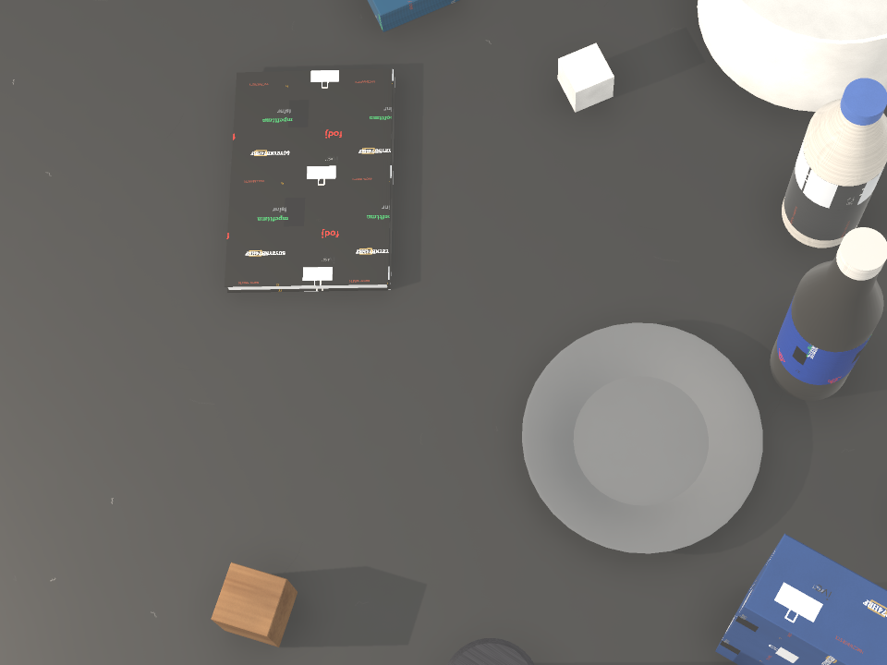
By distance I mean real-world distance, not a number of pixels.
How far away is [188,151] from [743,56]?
462 millimetres

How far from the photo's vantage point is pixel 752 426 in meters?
1.201

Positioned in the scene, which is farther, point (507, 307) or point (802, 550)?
point (507, 307)

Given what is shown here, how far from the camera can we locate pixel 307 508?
121.7cm

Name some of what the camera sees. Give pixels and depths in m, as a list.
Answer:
- bottle (838,165): 1.133 m
- plate (642,438): 1.215 m

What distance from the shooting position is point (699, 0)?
1.317 m

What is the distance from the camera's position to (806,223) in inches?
48.48

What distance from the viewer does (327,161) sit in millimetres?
1301

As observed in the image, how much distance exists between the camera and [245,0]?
137.3cm

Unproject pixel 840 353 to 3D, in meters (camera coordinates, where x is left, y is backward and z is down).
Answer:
(-0.278, -1.115, 0.015)

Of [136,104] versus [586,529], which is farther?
[136,104]

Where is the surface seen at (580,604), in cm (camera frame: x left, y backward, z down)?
(-10.2, -118.0, 20.2)

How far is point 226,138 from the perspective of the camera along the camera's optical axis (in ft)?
4.360

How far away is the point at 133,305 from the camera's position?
1.283 meters

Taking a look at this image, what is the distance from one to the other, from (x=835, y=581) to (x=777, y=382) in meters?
0.266

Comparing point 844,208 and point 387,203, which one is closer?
point 844,208

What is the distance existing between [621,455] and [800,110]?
0.331 metres

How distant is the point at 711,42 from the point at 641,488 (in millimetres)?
380
